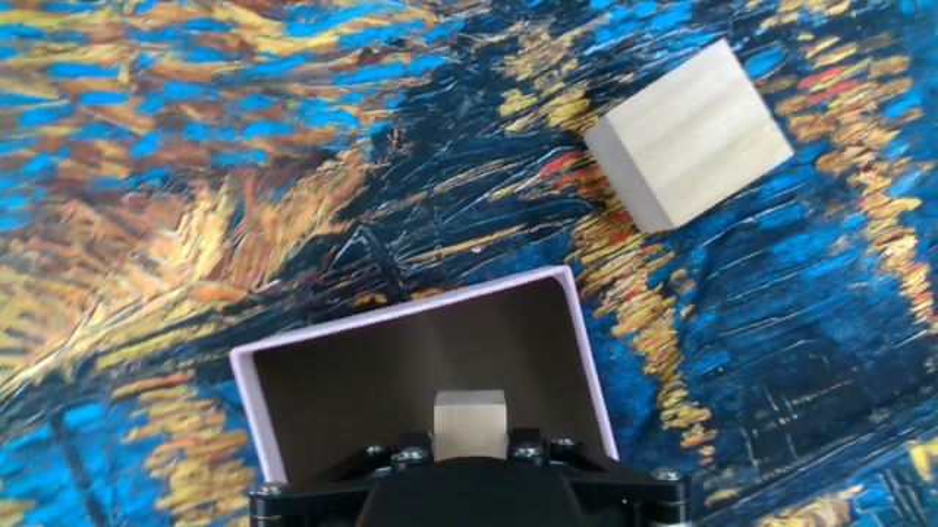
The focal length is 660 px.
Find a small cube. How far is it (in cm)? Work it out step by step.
Position in the image: (689, 141)
Opposite edges: (614, 187), (759, 96)
Apparent size = sqrt((759 - 614)**2 + (187 - 96)**2) = 171 px
Actual size ~ 7.6 cm
Distance = focal length * actual size / apparent size = 660 * 7.6 / 171 = 29.3 cm
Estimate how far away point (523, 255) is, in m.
0.35
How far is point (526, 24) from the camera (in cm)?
34.1
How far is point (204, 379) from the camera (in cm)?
34.5
